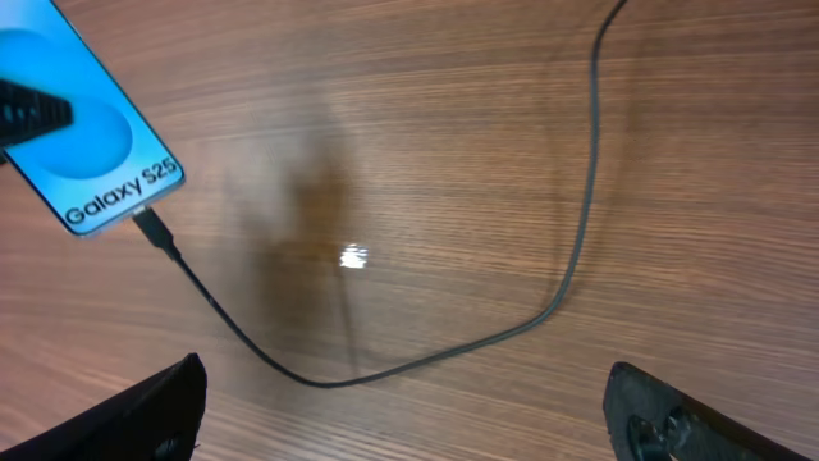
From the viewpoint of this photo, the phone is 22.9 cm away.
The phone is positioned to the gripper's left.
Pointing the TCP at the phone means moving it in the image up.
